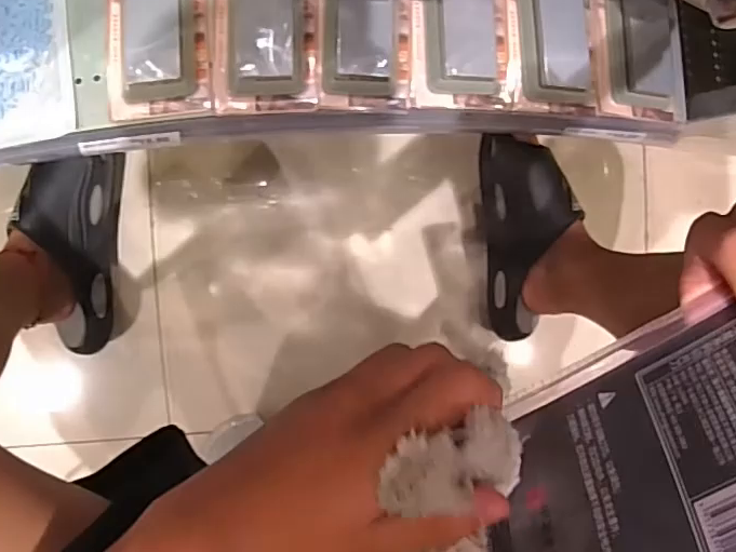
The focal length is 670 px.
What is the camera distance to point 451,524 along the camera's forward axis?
21.8 centimetres

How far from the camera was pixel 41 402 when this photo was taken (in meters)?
0.684

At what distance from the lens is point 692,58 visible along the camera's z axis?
0.814 meters

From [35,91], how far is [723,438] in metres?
0.564

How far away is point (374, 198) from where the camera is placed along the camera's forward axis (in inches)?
29.73

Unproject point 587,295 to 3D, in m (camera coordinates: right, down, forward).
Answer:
(0.222, 0.015, 0.655)

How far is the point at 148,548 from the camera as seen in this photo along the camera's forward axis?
0.227 meters

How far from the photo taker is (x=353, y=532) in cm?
22.1

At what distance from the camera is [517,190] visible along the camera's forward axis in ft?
2.226

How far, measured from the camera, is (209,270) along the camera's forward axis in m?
0.731

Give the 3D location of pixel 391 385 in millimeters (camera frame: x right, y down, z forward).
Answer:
(9, 41, 248)

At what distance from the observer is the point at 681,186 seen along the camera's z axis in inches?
31.89

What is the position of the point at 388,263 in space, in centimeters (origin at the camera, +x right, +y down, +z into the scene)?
(2.3, -1.4, 75.8)
